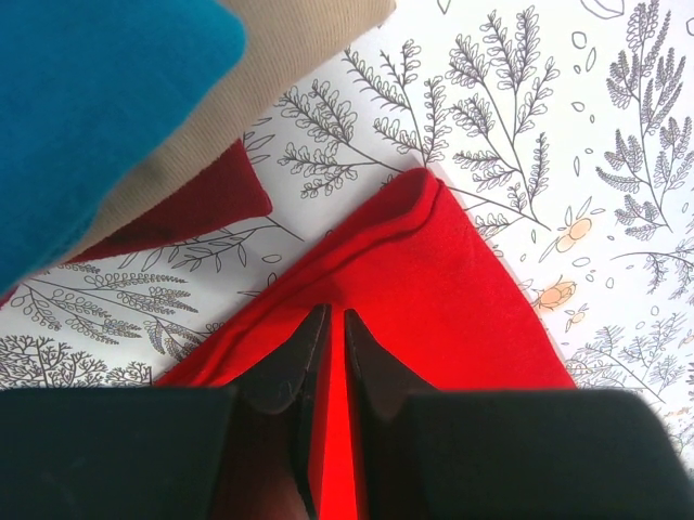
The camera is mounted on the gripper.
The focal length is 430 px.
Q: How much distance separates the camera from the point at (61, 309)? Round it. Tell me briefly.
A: 13 centimeters, roughly.
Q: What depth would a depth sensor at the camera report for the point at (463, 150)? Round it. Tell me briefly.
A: I'd say 14 centimeters.
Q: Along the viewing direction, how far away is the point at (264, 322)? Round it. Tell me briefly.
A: The depth is 15 centimeters.
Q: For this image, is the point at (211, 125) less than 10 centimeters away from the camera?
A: yes
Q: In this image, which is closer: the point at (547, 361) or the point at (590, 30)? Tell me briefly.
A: Closer: the point at (590, 30)
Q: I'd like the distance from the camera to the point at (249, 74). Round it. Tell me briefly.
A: About 7 centimeters from the camera.
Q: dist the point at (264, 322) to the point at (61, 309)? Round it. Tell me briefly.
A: I get 6 centimeters.
